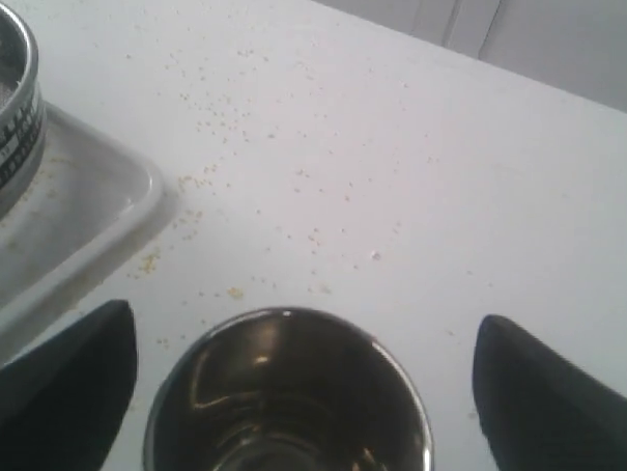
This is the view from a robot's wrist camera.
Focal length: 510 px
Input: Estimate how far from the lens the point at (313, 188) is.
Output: 298 mm
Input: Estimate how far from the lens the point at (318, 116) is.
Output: 348 mm
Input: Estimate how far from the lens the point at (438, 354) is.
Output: 243 mm
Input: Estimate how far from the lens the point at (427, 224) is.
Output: 295 mm
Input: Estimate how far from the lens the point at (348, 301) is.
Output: 252 mm
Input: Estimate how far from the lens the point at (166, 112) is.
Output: 328 mm
